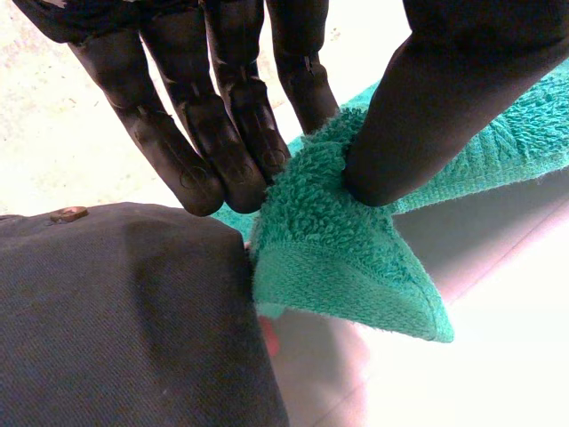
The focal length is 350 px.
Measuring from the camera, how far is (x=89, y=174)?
0.573 metres

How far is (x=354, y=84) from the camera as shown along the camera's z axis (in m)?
0.635

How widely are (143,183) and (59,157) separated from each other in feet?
0.435

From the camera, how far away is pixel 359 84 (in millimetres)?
631

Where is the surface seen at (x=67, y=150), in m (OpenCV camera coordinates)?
(-0.344, -0.104, 0.545)

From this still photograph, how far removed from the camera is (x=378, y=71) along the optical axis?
0.647 meters

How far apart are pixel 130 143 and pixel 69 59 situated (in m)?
0.145

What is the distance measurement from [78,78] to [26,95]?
2.90 inches

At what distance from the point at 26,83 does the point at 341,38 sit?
559 millimetres

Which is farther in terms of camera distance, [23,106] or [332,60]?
[332,60]

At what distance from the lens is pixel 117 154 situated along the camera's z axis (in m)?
0.584

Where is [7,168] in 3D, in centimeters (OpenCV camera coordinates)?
(-41.4, -7.1, 51.5)

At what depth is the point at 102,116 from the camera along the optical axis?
1.816ft

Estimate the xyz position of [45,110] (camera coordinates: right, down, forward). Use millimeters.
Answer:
(-356, -157, 514)

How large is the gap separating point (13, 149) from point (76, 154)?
0.080 m

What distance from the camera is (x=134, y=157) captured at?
598 millimetres

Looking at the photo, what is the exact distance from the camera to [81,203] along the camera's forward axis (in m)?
0.579

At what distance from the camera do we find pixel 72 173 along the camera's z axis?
1.838 ft

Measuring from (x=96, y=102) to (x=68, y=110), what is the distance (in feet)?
0.135
